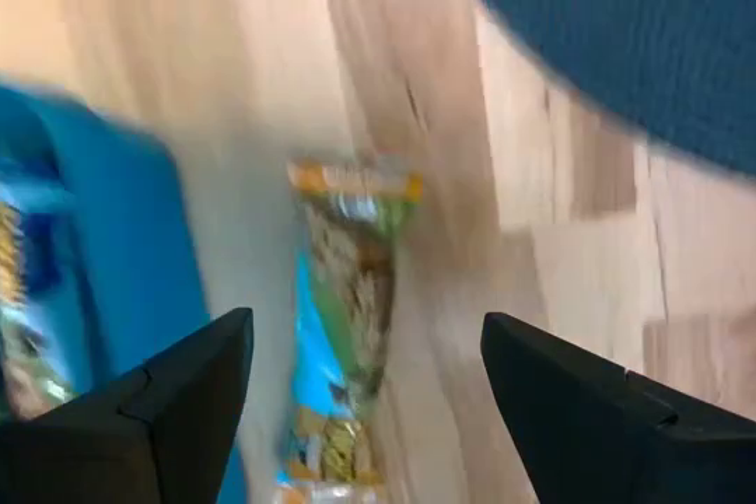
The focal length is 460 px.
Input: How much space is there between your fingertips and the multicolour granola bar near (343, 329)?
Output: Around 43 mm, I'd say.
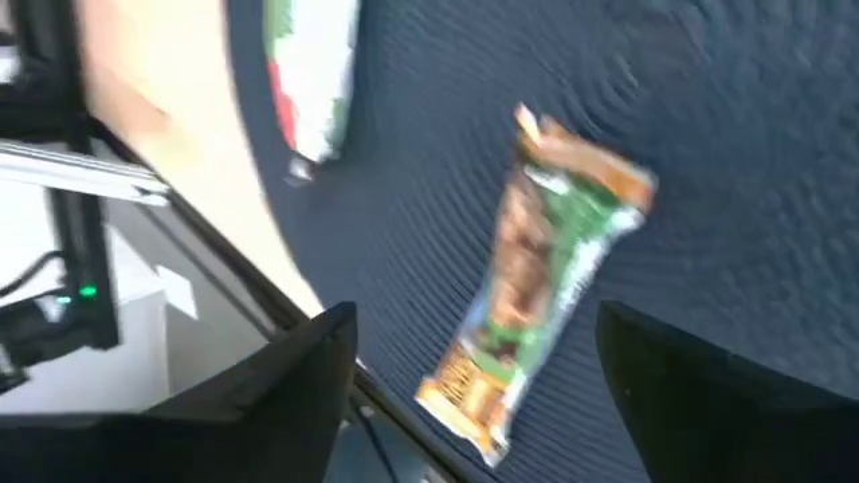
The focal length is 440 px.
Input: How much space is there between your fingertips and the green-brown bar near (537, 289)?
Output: Around 40 mm, I'd say.
